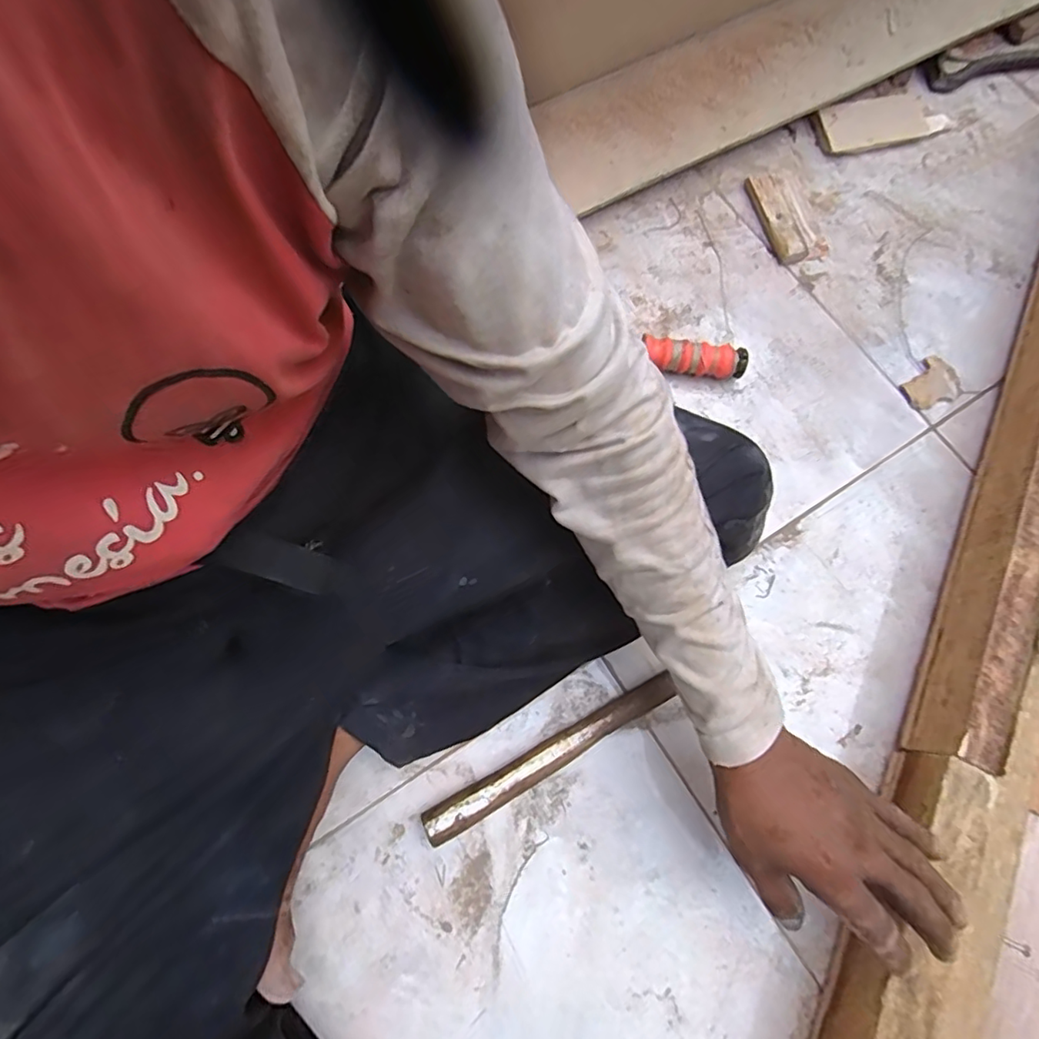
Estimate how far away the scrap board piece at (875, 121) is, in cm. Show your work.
Edges: (819, 141), (947, 116)
True size ≈ 15.1 cm
Size in the image = √((947 - 819)² + (141 - 116)²) = 130 px
Focal length ≈ 570 px
Distance from the camera = focal length × true size / size in the image = 570 × 15.1 / 130 = 66.2 cm
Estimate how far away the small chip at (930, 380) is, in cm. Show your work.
Edges: (951, 366), (913, 408)
True size ≈ 5.7 cm
Size in the image = √((951 - 913)² + (408 - 366)²) = 57 px
Distance from the camera = focal length × true size / size in the image = 570 × 5.7 / 57 = 57.0 cm
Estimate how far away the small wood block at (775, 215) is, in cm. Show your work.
Edges: (758, 175), (801, 262)
True size ≈ 10.5 cm
Size in the image = √((801 - 758)² + (262 - 175)²) = 97 px
Distance from the camera = focal length × true size / size in the image = 570 × 10.5 / 97 = 61.7 cm
